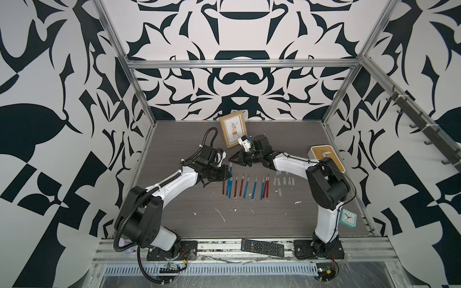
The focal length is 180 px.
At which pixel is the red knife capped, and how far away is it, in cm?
(240, 191), 92.2 cm
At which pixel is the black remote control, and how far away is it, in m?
(249, 245), 0.761 m
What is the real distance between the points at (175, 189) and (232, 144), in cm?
60.2
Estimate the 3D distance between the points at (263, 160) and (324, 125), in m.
0.773
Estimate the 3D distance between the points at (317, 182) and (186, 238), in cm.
60.1
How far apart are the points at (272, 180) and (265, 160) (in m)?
0.259
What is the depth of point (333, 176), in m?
0.536
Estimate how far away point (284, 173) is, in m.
0.982
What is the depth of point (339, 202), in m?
0.555
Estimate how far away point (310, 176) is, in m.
0.527
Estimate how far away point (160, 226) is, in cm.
47.3
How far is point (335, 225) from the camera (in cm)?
59.9
